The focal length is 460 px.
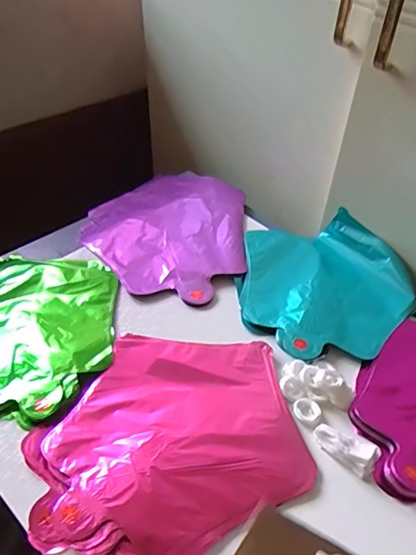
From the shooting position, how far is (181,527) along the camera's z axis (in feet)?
1.229

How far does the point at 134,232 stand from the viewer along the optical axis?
2.250ft

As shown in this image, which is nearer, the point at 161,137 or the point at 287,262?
the point at 287,262

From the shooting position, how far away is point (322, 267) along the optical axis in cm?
64.8

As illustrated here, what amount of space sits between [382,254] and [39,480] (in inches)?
19.96

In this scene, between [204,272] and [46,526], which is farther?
[204,272]

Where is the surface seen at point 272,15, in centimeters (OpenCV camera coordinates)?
(15.9, -63.1, 125.0)

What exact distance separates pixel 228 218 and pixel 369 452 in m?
0.411

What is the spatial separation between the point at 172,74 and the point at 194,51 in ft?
0.258

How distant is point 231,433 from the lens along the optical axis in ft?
1.442

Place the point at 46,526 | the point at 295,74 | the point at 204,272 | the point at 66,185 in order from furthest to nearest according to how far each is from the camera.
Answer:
the point at 295,74
the point at 66,185
the point at 204,272
the point at 46,526

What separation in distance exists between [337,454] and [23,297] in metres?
0.408

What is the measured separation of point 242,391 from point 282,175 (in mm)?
1095

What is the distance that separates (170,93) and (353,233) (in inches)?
24.78

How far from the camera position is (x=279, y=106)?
1.351 m

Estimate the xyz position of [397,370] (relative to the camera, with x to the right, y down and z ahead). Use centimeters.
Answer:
(21.3, 10.5, 50.9)

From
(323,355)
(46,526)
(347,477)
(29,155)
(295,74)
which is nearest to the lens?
(46,526)

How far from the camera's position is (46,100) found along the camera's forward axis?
1231 millimetres

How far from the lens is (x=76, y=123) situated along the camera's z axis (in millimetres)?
1108

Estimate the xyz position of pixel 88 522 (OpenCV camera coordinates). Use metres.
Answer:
(-0.102, 0.207, 0.369)

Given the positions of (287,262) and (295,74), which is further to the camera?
(295,74)

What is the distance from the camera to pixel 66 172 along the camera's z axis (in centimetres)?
118.4

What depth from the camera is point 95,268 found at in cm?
63.0
